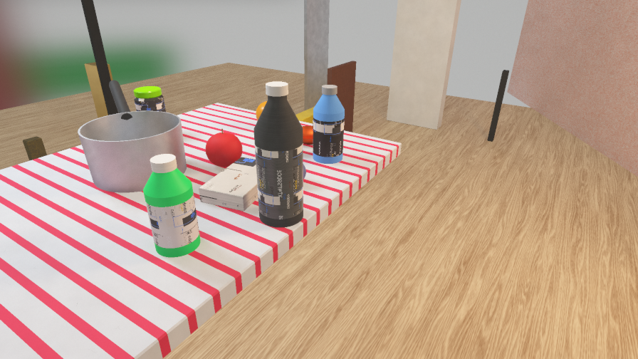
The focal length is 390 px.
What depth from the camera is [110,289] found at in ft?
1.524

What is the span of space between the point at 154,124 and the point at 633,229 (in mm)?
2651

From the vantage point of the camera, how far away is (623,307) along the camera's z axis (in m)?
1.717

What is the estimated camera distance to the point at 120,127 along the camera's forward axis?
30.45 inches

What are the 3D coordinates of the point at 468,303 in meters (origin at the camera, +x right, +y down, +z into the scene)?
(0.658, 0.548, 1.724)

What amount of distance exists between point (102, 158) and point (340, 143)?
0.427 meters

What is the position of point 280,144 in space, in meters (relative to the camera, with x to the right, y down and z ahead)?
(-0.051, -0.047, 0.526)

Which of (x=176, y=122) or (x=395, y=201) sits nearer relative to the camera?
(x=176, y=122)

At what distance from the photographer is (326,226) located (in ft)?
7.408

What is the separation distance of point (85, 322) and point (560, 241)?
92.46 inches

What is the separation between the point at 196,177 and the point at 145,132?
167 mm

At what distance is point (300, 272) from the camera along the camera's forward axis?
1895mm

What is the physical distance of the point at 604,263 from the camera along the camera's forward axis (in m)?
1.989

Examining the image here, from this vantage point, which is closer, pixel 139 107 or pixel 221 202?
pixel 221 202

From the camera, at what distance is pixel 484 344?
153.1cm

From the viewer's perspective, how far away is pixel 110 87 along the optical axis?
2.836ft

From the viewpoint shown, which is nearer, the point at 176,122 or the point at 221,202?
the point at 221,202
